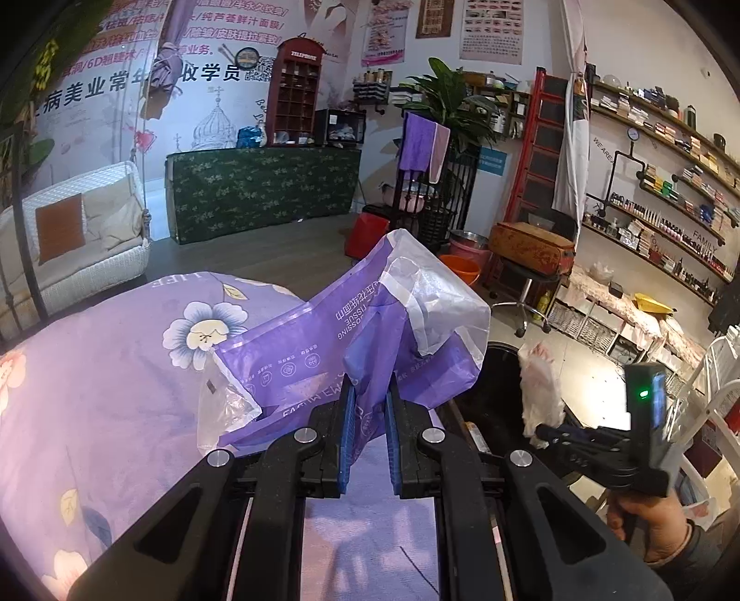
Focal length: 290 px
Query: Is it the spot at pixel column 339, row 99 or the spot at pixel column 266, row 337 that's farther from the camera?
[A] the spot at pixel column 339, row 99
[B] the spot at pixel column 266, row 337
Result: [A]
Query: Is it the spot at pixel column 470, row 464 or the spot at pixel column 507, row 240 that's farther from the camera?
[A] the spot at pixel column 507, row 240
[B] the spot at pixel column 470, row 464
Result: [A]
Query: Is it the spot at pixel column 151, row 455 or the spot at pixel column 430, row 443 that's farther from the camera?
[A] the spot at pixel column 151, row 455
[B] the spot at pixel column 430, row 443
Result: [A]
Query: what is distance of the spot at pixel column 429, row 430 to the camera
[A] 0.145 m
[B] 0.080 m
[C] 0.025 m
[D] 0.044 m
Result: [B]
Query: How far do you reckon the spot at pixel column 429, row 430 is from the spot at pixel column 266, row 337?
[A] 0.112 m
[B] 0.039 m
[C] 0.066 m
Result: [A]
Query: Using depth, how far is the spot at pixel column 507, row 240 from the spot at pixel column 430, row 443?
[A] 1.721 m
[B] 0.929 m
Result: [A]
